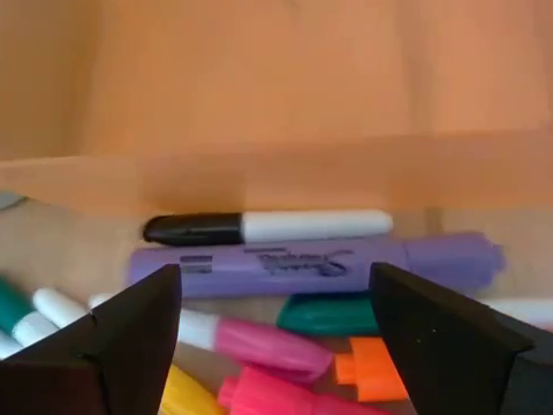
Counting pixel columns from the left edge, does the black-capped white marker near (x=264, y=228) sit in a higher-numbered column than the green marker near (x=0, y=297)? yes
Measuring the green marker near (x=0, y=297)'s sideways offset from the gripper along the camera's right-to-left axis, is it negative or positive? positive
